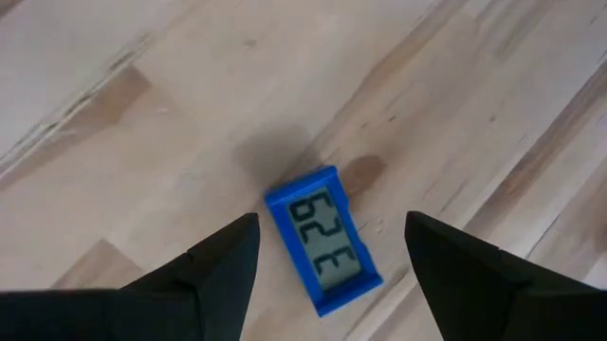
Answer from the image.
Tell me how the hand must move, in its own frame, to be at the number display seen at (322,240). Left: 0.4 centimetres; down: 2.4 centimetres; forward: 2.5 centimetres
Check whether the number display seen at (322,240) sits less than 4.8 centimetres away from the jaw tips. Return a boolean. True
